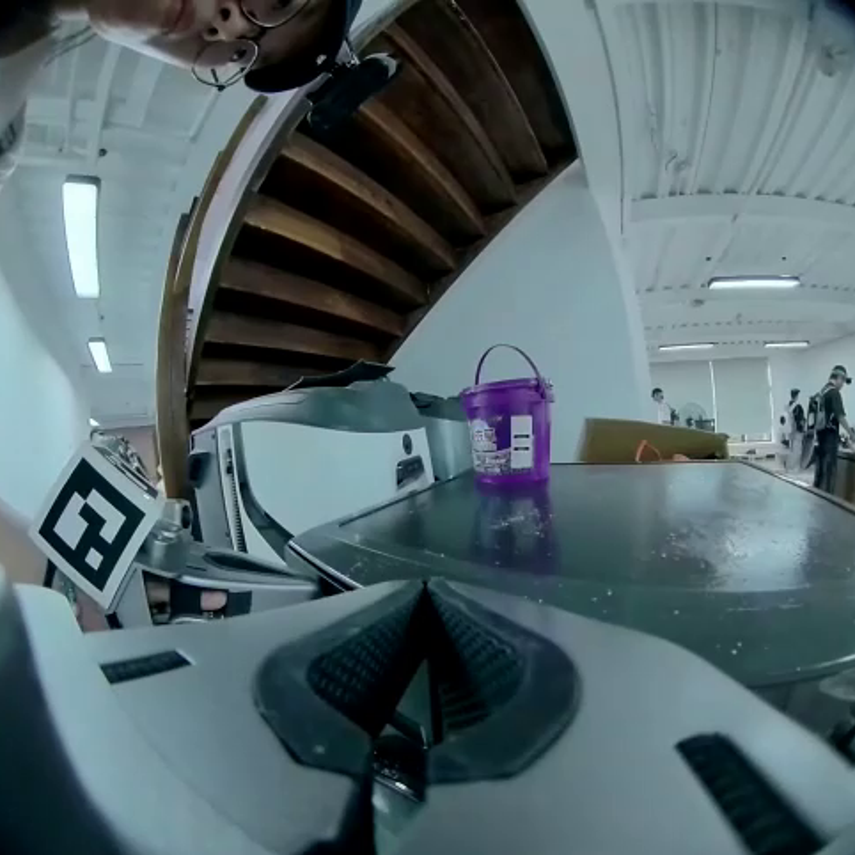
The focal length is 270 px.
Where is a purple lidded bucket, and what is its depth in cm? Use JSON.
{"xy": [506, 415], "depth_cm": 41.5}
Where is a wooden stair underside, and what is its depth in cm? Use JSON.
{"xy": [394, 211], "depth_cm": 101.1}
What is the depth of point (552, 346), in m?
1.348
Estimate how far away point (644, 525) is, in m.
0.200
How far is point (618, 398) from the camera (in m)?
1.236
